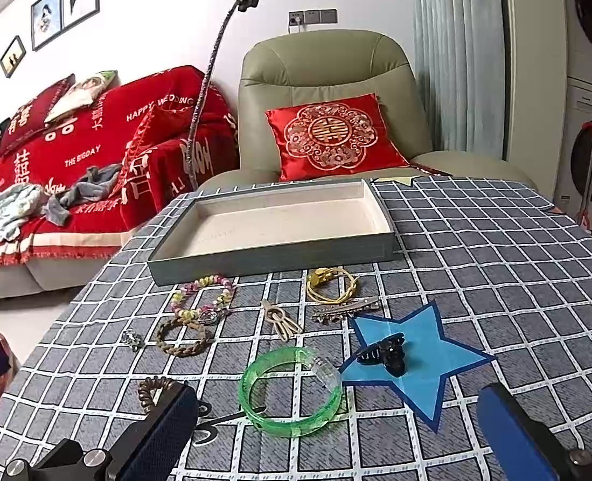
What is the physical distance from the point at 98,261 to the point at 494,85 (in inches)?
65.00

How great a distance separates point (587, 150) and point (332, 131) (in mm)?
1267

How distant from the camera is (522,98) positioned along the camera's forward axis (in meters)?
0.92

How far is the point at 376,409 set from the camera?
0.20 metres

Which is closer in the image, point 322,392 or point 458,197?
point 322,392

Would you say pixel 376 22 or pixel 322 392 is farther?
pixel 376 22

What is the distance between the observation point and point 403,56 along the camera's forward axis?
1.27 meters

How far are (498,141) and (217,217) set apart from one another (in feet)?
3.39

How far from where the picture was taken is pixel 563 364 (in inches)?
7.59

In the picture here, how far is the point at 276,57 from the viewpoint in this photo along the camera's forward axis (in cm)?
124.9

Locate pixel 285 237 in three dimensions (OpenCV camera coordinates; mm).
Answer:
(-14, -4, 443)

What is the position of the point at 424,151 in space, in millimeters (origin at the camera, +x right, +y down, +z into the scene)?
(507, -377, 1249)

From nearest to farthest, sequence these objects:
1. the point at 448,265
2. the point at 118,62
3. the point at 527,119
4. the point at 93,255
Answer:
the point at 448,265 → the point at 527,119 → the point at 93,255 → the point at 118,62

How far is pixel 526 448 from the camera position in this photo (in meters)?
0.06

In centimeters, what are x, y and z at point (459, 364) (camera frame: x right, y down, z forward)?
(12.6, 9.4, 22.1)

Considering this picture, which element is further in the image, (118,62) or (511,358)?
(118,62)

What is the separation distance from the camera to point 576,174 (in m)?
1.20

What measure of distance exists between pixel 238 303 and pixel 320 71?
47.61 inches

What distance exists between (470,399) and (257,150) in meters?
1.21

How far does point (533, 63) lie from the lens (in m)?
0.85

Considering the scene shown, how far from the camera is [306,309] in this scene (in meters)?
0.31

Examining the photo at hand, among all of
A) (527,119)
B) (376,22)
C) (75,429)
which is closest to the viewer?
(75,429)

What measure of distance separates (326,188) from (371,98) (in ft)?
2.76
